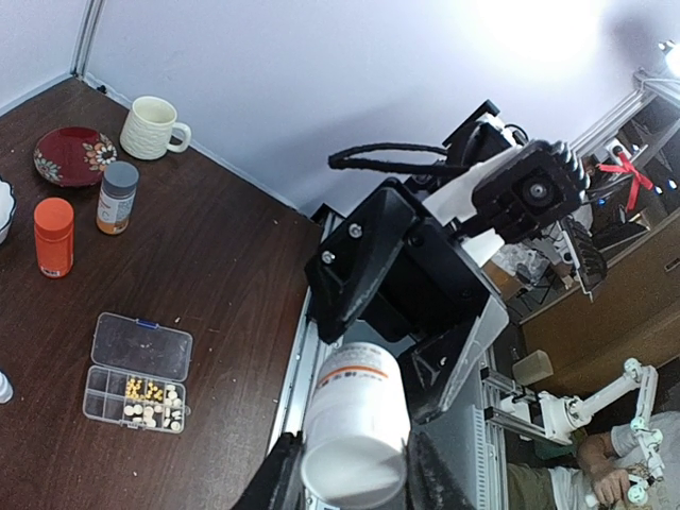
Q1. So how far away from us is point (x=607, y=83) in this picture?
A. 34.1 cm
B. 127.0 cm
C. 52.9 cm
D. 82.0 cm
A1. C. 52.9 cm

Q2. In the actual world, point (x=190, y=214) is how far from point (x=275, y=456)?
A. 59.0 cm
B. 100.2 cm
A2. A. 59.0 cm

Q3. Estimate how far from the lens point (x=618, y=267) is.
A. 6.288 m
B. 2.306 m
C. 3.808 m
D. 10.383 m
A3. B. 2.306 m

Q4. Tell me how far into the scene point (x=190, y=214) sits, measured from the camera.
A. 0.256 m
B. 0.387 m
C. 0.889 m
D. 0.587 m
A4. D. 0.587 m

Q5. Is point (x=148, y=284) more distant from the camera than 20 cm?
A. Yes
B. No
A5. A. Yes

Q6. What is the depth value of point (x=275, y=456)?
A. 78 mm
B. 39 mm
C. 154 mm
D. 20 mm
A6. A. 78 mm

